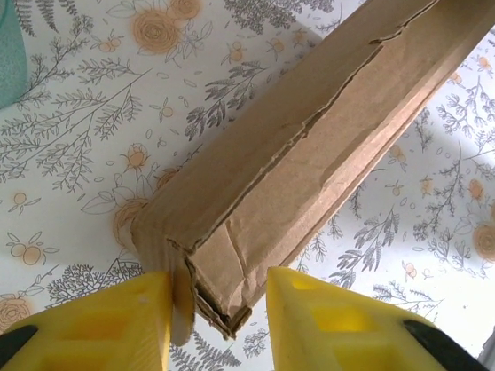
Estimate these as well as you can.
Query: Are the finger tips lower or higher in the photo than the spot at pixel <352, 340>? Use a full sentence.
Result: The finger tips are higher in the photo.
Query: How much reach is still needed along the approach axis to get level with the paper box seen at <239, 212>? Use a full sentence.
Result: The forward distance from the fingertips along the gripper's pointing direction to the paper box seen at <239, 212> is 3.7 centimetres.
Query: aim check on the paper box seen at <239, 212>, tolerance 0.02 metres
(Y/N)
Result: Y
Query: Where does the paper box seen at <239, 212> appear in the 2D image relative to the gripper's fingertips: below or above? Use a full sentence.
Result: The paper box seen at <239, 212> appears above the gripper's fingertips in the 2D image.
